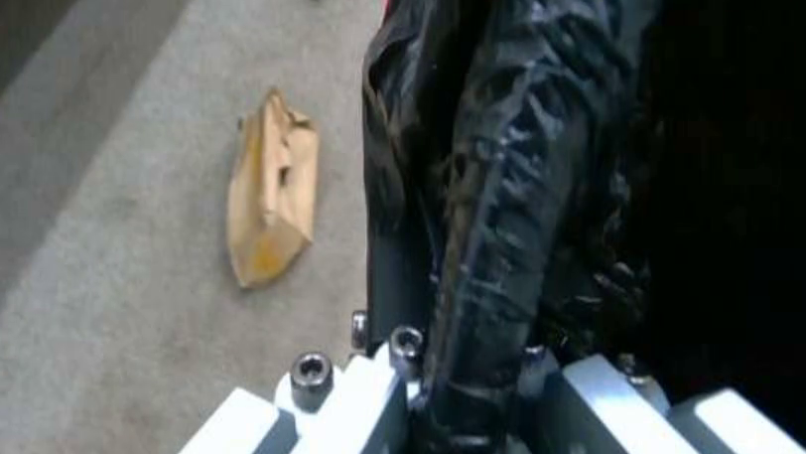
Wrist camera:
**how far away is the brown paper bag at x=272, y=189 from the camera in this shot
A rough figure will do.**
21 inches

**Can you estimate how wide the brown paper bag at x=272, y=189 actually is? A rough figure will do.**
4 inches

